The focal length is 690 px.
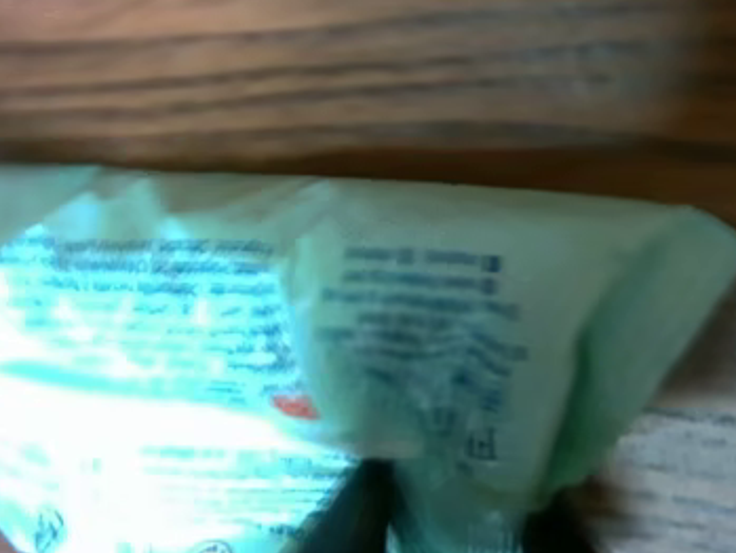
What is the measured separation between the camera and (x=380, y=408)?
93mm

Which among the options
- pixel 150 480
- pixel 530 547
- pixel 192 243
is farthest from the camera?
pixel 150 480

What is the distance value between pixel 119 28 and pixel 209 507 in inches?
3.03

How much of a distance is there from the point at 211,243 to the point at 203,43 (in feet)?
0.089

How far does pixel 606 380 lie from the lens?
0.283ft

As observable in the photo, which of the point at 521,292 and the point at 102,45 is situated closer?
the point at 521,292

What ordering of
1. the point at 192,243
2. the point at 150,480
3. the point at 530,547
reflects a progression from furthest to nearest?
the point at 150,480, the point at 192,243, the point at 530,547

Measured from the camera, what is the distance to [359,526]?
74 mm

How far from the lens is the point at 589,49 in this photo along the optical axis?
7.4 cm

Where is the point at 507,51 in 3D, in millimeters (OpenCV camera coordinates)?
(16, -26, 78)

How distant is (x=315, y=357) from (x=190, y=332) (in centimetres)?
2.0

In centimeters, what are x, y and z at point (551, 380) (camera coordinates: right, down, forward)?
(2.3, 1.3, 8.4)

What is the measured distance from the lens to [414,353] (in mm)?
89

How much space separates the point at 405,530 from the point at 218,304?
40 millimetres

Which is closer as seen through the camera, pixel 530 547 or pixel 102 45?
pixel 530 547

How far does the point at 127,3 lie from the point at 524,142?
0.190 ft

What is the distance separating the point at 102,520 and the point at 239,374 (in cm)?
5.1

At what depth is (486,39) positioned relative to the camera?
0.257 ft

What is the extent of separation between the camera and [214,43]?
0.094 metres

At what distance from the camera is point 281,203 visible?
94 mm

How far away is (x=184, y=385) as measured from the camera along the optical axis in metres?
0.108

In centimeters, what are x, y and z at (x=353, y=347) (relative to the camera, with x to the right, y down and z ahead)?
(-0.2, 0.9, 9.2)

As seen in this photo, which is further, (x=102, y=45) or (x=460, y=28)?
(x=102, y=45)
